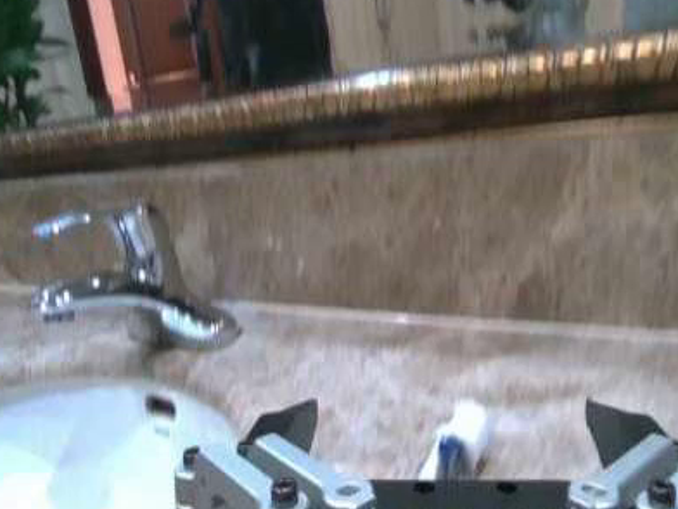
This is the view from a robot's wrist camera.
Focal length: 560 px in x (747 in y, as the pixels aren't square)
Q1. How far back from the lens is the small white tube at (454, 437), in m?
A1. 0.331 metres

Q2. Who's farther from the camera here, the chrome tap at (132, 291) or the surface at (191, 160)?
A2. The surface at (191, 160)

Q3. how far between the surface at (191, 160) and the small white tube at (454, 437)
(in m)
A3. 0.440 metres

